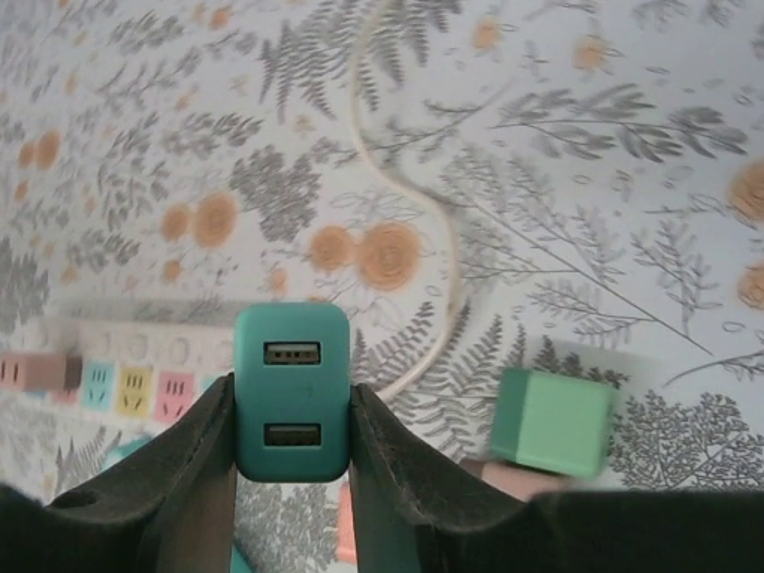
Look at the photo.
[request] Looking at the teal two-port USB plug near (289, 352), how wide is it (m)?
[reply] roughly 0.025 metres
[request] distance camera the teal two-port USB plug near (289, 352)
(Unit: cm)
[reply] Around 13.0 centimetres.
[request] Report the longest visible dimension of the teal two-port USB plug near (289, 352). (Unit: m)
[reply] I'd guess 0.039 metres.
